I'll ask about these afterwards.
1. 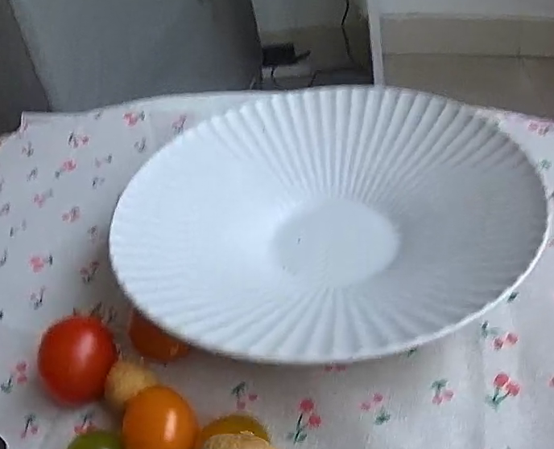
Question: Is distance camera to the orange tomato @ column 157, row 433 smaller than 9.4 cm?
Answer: No.

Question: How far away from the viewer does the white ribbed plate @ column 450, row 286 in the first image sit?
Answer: 24.6 cm or so.

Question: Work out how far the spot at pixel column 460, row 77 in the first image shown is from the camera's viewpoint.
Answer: I'd say 121.7 cm.

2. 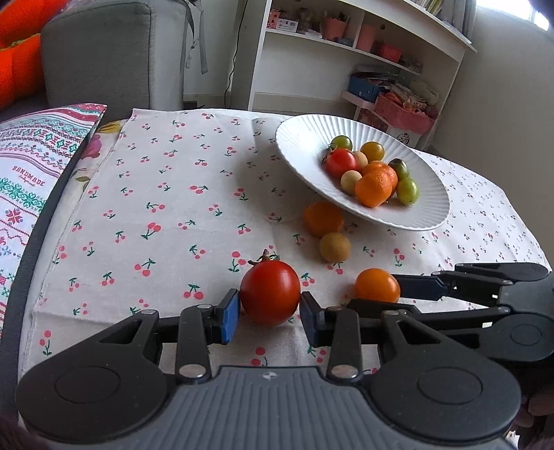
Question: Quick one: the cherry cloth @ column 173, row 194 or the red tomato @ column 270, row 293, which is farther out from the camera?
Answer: I'd go with the cherry cloth.

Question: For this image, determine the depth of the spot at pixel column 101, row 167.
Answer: Depth: 24.2 cm.

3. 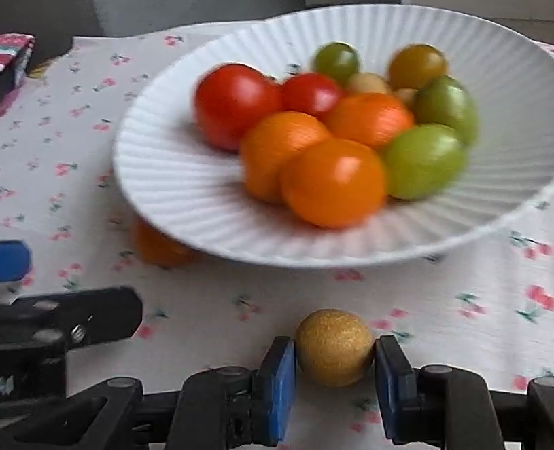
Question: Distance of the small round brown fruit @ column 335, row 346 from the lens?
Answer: Depth: 13.5 cm.

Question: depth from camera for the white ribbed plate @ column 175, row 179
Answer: Around 21.2 cm.

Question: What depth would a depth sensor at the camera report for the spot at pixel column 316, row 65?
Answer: 26.0 cm, roughly.

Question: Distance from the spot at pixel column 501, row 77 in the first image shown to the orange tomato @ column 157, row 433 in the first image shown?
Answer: 119.2 cm

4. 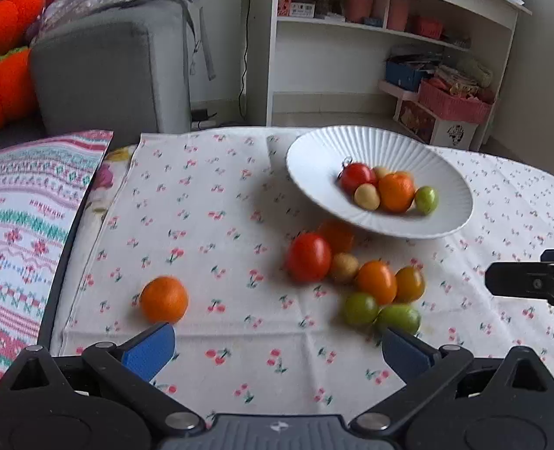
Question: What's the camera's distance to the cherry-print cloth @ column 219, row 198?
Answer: The camera is 35.5 cm from the cherry-print cloth @ column 219, row 198.

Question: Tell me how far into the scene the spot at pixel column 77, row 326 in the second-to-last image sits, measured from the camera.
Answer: I'd estimate 14.0 cm.

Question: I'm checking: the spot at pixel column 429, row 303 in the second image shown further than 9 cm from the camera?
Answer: Yes.

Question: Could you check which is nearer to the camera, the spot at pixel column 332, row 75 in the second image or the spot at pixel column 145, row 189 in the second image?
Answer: That would be the spot at pixel column 145, row 189 in the second image.

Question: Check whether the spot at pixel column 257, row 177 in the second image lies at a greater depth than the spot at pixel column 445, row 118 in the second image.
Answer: No.

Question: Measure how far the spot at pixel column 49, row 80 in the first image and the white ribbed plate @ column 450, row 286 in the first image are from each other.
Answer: That's roughly 39.1 cm.

